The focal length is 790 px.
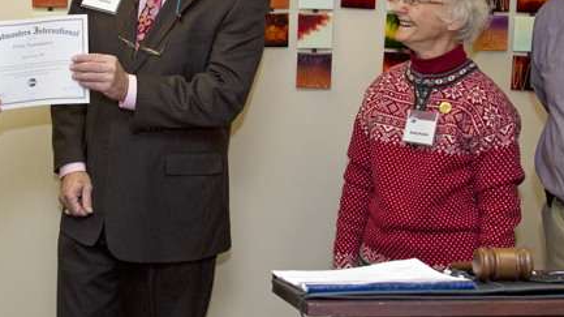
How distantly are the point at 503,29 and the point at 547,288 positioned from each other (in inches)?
72.3

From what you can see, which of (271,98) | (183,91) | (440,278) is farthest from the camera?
(271,98)

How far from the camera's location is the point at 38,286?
3205mm

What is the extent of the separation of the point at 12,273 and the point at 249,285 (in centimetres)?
96

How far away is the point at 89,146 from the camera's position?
257 cm

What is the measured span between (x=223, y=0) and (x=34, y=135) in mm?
1137

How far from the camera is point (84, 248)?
8.50 feet

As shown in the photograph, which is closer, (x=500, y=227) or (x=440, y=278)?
(x=440, y=278)

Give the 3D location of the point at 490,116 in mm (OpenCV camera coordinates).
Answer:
(641, -129, 2428)

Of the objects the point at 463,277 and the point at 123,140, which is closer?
the point at 463,277

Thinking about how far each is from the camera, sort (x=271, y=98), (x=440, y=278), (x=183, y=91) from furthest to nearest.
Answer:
(x=271, y=98)
(x=183, y=91)
(x=440, y=278)

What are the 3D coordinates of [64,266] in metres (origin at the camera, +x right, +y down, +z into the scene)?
(-0.73, 0.36, 2.65)

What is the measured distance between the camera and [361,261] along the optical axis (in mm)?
2607

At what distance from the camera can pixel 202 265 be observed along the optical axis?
2.62 metres

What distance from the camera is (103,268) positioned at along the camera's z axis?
8.53ft

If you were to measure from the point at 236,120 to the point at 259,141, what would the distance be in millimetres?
127

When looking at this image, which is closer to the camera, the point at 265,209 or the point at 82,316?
the point at 82,316

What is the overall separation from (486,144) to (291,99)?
0.95 meters

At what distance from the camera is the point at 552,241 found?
2.57 meters

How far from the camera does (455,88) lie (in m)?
2.46

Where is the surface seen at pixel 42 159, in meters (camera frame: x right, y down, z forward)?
(-0.97, 0.00, 3.17)

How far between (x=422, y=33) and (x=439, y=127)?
1.04 ft

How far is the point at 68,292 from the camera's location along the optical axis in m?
2.64
